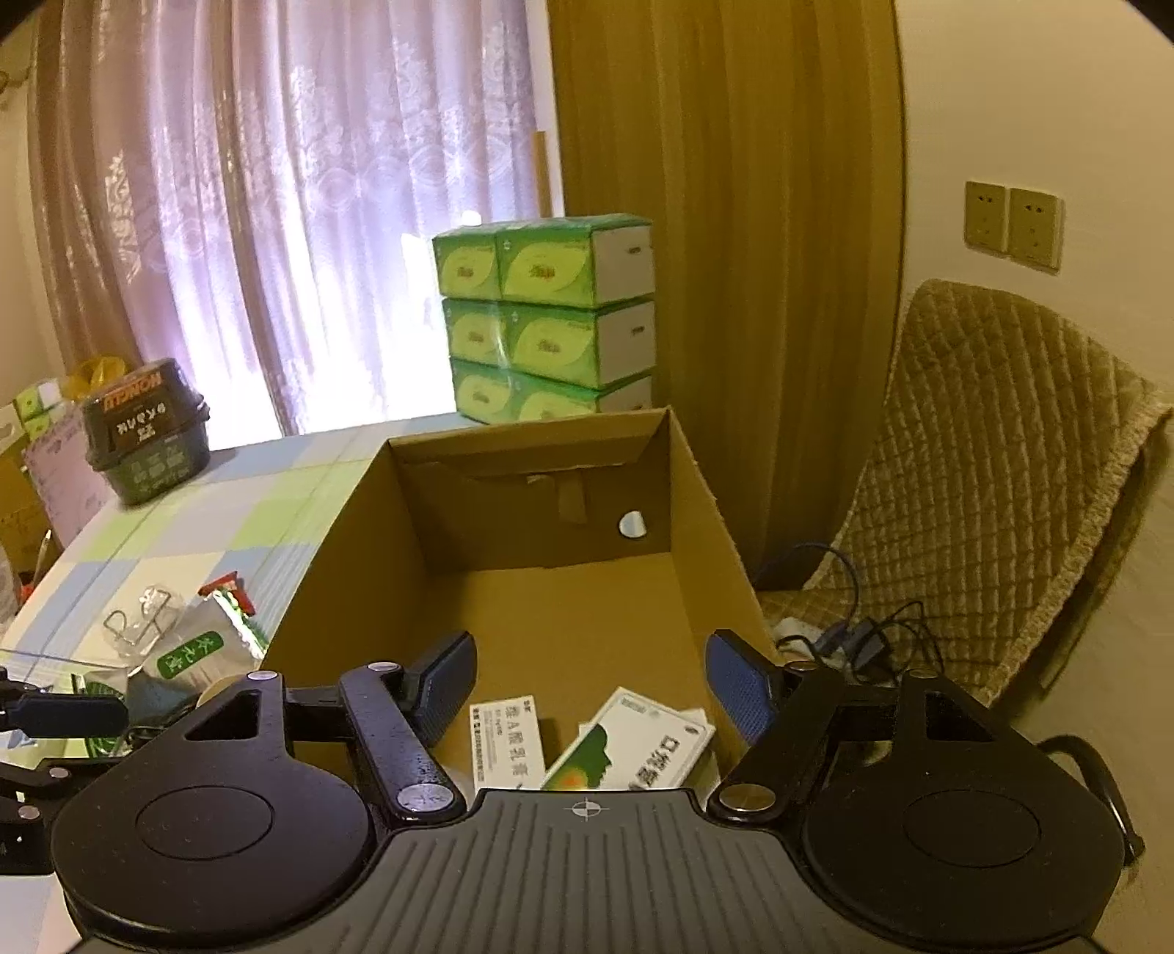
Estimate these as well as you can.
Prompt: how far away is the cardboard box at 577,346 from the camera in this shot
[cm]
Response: Approximately 51.5 centimeters

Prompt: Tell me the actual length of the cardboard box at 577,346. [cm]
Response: Approximately 15.8 centimeters

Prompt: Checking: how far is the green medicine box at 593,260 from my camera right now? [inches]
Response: Approximately 18.0 inches

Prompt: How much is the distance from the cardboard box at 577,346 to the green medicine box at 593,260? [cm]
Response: Approximately 8.9 centimeters

